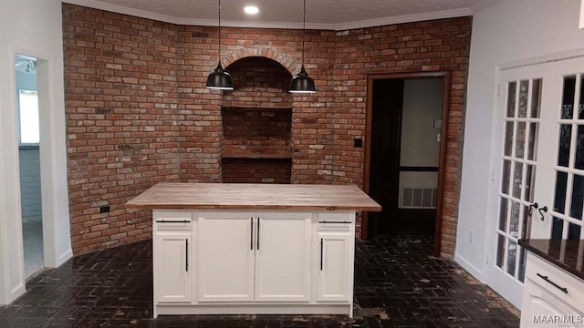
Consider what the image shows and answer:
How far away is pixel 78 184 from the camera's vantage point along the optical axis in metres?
4.48

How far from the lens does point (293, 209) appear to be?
10.1 feet

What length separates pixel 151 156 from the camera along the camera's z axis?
5.10 metres

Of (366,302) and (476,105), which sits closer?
(366,302)

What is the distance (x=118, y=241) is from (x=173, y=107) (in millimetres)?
1836

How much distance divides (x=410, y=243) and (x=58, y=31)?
4.84 meters

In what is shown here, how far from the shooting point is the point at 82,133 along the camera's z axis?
447 centimetres

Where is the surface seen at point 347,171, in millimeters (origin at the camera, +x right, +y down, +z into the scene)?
(744, 104, 5352)

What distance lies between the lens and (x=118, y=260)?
4.42m

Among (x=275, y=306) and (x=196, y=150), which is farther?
(x=196, y=150)

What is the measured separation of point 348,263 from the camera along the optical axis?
10.5 ft

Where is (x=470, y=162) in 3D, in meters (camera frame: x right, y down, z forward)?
(1.93, -0.01, 4.30)

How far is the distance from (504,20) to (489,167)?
139 centimetres

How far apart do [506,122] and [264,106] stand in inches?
126

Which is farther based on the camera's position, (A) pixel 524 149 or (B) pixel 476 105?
(B) pixel 476 105

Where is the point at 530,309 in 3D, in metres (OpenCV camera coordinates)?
(1.28, 0.78, 2.13)

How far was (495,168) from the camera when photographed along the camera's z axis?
3848mm

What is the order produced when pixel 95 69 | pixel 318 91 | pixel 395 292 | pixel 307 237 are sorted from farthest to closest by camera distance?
1. pixel 318 91
2. pixel 95 69
3. pixel 395 292
4. pixel 307 237

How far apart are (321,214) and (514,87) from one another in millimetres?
2142

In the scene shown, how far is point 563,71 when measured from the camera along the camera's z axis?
2941 millimetres

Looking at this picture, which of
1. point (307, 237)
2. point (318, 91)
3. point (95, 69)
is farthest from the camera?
point (318, 91)

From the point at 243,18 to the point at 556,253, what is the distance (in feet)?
14.1

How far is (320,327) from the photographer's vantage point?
10.2 feet
